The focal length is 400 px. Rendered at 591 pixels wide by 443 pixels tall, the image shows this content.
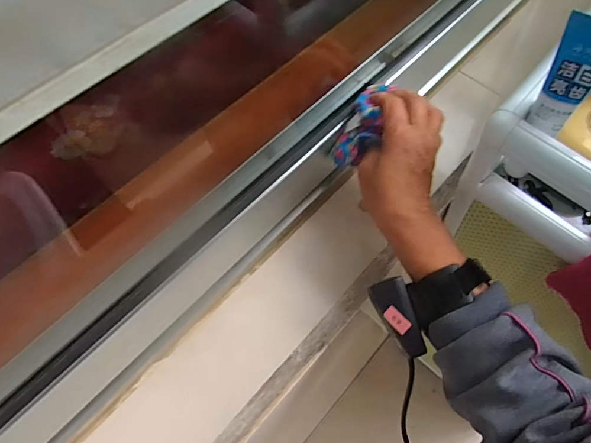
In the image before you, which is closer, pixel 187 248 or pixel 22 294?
pixel 187 248

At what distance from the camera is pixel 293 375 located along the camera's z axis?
1.253 ft

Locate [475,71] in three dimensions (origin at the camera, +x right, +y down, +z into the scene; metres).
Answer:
(0.241, -0.200, 0.496)

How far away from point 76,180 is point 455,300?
985 millimetres

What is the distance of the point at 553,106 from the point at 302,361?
30.9cm

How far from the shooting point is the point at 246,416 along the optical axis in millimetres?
372

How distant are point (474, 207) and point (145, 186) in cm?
35.9

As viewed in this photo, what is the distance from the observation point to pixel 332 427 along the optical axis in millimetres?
1047

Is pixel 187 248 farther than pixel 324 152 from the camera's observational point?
No

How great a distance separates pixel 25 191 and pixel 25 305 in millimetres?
314

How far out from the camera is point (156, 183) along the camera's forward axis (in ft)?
1.577

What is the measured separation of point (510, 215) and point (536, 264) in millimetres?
74

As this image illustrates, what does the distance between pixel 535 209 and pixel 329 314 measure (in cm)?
22.2

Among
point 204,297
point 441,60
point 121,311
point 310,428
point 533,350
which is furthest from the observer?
point 310,428

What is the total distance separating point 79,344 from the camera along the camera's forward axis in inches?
12.92

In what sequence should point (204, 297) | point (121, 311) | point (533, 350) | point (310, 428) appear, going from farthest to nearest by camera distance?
point (310, 428) > point (204, 297) > point (121, 311) > point (533, 350)

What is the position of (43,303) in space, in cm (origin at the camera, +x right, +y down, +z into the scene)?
(-22.8, 7.6, 42.9)

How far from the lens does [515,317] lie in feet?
0.903

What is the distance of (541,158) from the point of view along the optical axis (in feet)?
0.938

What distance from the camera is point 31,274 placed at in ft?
1.440

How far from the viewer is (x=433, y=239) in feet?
1.090

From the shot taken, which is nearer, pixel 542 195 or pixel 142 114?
pixel 542 195

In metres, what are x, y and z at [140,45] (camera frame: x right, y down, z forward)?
(-0.101, -0.120, 0.293)
